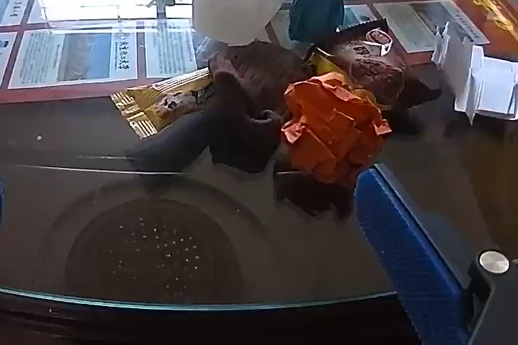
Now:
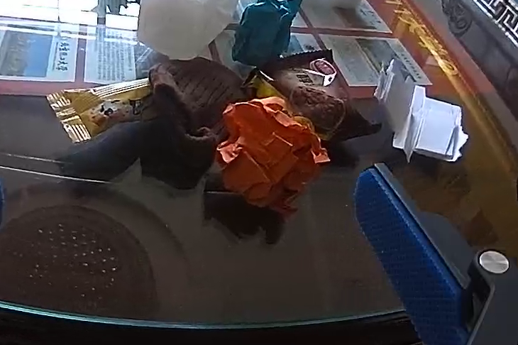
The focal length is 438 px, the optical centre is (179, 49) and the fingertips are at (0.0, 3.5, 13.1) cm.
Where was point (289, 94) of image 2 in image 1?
[348, 67]
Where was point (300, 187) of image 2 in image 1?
[365, 160]
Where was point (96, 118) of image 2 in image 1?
[160, 112]
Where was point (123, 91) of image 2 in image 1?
[184, 83]
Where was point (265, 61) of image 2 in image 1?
[322, 37]
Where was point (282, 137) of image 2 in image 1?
[343, 112]
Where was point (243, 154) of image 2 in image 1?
[307, 133]
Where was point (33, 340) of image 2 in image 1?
[118, 334]
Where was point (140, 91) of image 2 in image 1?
[201, 81]
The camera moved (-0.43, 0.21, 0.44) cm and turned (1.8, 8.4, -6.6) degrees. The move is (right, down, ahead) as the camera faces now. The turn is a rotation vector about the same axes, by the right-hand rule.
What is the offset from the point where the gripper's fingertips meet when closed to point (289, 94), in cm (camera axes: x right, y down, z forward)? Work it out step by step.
Same point in image 1: (348, 67)
Lens distortion: too large to triangulate
Estimated depth: about 28.0 cm
Right of the camera: about 7.2 cm
Down from the camera: about 2.9 cm
Offset = (right, down, depth) - fingertips = (7.2, 2.9, 28.0) - (0.0, 3.5, 13.1) = (7.2, -0.6, 14.9) cm
If I closed now, would that point be between the fingertips? no
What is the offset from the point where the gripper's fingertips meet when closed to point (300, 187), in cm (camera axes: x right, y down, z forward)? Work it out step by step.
Same point in image 1: (365, 160)
Lens distortion: too large to triangulate
Estimated depth: about 21.8 cm
Right of the camera: about 6.4 cm
Down from the camera: about 7.4 cm
Offset = (right, down, depth) - fingertips = (6.4, 7.4, 21.8) - (0.0, 3.5, 13.1) = (6.4, 3.9, 8.7) cm
If I closed now, would that point be between the fingertips? no
